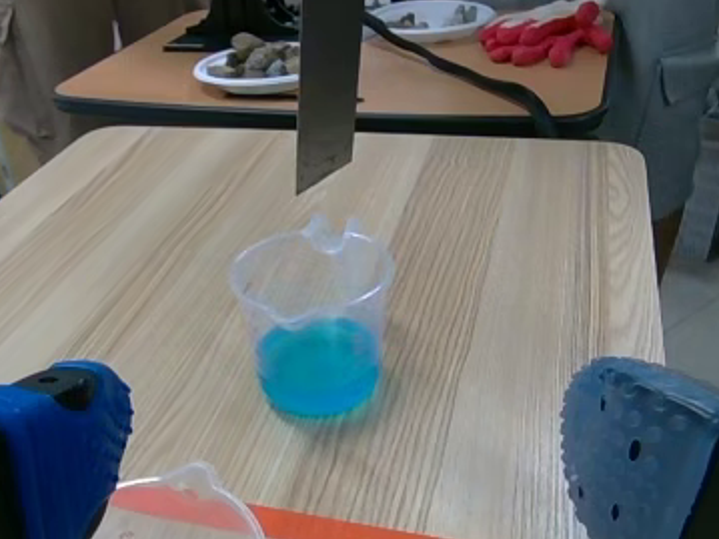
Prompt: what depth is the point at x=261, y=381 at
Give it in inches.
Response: The point at x=261, y=381 sits about 18.5 inches away.

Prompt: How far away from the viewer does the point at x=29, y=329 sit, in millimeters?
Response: It's 561 millimeters away.

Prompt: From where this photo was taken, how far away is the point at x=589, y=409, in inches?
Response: Roughly 4.7 inches from the viewpoint.

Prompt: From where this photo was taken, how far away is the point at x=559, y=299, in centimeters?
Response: About 57.0 centimeters from the camera.

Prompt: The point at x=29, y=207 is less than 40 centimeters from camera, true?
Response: nope

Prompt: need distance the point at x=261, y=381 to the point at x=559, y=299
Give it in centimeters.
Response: I get 22.7 centimeters.

